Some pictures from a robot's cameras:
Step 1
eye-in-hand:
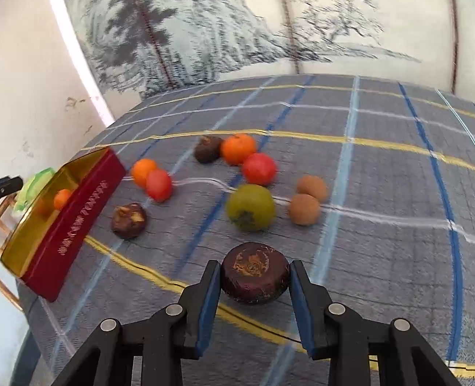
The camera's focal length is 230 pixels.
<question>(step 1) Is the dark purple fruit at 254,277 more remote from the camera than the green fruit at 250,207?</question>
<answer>no</answer>
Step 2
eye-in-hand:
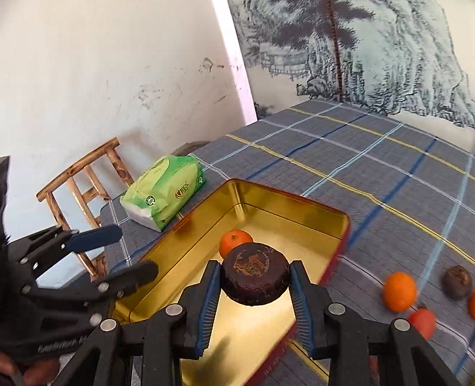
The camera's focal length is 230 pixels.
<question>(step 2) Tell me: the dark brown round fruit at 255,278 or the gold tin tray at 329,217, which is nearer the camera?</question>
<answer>the dark brown round fruit</answer>
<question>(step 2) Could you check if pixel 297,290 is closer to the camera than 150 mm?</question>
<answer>yes</answer>
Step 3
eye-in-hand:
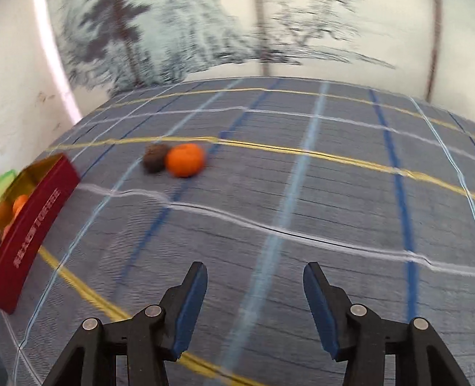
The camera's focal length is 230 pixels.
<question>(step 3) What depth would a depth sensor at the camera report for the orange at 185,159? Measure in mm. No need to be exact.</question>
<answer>220 mm</answer>
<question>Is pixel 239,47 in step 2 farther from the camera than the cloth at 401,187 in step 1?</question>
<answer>yes</answer>
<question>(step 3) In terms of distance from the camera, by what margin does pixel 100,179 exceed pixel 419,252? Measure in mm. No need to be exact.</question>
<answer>147 mm</answer>
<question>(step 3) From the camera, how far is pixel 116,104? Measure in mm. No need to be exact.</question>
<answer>590 mm</answer>
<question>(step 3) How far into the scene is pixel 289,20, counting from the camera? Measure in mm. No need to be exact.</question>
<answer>475 mm</answer>
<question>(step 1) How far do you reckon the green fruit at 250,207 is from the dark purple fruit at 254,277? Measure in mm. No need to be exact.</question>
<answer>64 mm</answer>
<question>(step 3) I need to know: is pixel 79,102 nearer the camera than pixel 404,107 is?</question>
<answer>no</answer>
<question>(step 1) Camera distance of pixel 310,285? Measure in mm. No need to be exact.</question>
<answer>91 mm</answer>
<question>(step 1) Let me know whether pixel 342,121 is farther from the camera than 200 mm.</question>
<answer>yes</answer>
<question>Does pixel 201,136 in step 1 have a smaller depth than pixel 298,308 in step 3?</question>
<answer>no</answer>
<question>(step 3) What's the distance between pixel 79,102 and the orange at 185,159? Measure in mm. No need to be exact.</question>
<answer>1109 mm</answer>
